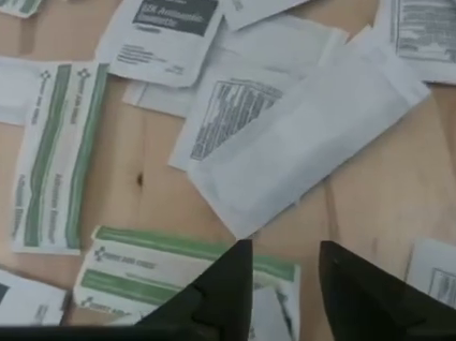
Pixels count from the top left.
<question>Would the centre of the photo get closer to the narrow white-and-green strip packet at x=63, y=118 if the narrow white-and-green strip packet at x=63, y=118 were nudged slightly leftward?</question>
<answer>no</answer>
<question>A card covers exactly one half of the image, right or left. Which half must it be if the narrow white-and-green strip packet at x=63, y=118 is showing?</question>
<answer>right</answer>
<question>If the plain white packet at x=362, y=91 were pushed a little toward the right edge of the frame, would it get farther from the centre?</question>
<answer>yes</answer>
